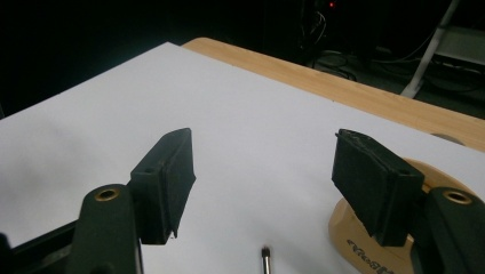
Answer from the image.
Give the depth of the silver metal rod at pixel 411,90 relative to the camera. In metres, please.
1.456 m
